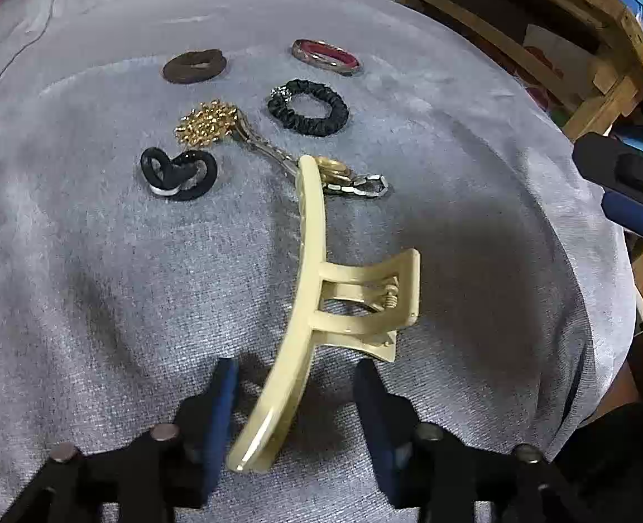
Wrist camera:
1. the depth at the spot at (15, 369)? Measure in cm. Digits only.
9.3
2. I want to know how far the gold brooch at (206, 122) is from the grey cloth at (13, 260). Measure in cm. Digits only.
12.9
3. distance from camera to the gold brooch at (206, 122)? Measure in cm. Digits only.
17.7
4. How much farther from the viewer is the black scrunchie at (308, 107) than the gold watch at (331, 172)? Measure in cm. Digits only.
4.1
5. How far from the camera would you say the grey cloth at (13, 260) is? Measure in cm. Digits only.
11.3
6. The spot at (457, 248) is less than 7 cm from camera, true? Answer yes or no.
No
